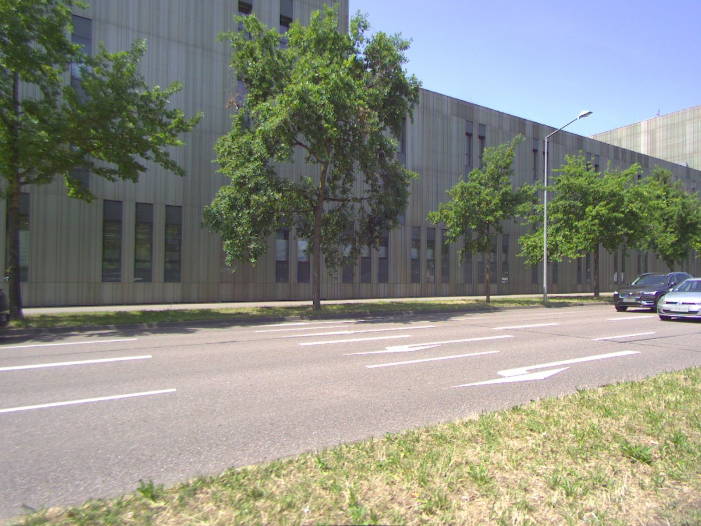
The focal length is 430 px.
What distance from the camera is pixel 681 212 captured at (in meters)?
30.6

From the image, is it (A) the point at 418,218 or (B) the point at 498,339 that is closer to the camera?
(B) the point at 498,339

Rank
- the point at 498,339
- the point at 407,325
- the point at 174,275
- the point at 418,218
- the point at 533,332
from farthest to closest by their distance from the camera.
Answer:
the point at 418,218
the point at 174,275
the point at 407,325
the point at 533,332
the point at 498,339

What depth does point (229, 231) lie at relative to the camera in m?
15.5

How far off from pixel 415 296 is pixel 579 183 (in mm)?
12143

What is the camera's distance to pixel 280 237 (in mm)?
24566

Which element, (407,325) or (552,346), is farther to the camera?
(407,325)

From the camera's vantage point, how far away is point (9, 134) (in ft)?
42.4

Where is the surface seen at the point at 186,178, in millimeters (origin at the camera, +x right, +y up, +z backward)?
(-8214, 4070, -22009)

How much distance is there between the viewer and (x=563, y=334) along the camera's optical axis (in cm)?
989

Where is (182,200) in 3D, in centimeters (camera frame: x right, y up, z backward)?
(-838, 298, -2190)

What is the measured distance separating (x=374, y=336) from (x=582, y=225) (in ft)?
68.3

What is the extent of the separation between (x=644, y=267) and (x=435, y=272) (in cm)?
2801

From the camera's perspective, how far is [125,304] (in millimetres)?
18965

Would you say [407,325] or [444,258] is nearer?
[407,325]

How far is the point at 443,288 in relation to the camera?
3026cm

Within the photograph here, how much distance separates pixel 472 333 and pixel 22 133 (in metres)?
13.7

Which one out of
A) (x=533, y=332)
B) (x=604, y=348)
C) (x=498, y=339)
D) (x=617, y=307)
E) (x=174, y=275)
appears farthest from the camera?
(x=174, y=275)

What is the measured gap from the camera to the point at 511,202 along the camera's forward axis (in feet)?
73.9

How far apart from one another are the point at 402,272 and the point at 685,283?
1558 centimetres

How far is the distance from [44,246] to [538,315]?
20476mm

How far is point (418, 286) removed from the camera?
95.5ft

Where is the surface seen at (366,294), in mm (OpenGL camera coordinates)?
(1039, -1897, -26986)
